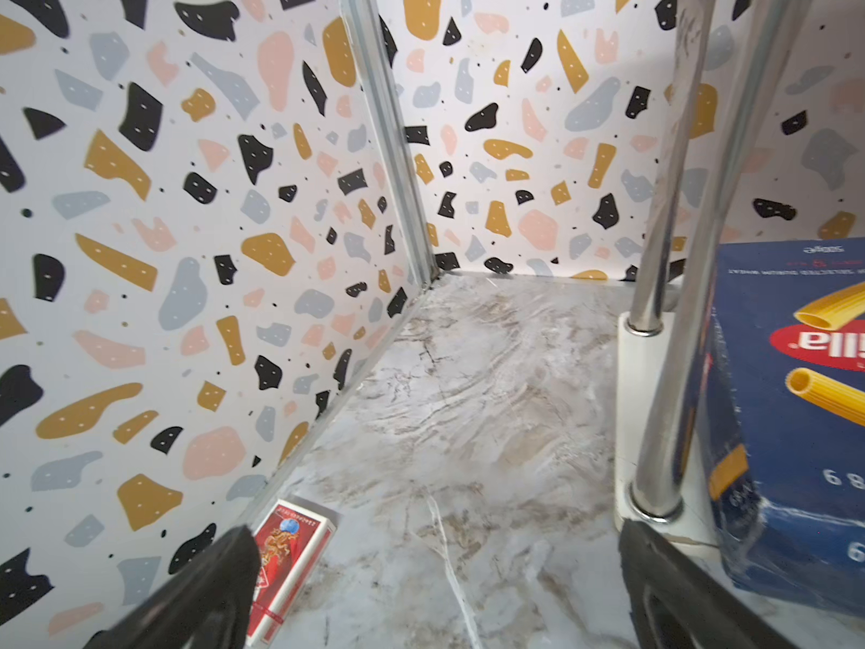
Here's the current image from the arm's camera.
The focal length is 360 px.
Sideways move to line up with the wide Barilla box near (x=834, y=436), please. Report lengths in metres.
I'd say 0.168 metres right.

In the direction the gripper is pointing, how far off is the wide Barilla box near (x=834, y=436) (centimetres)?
Roughly 5.8 centimetres.

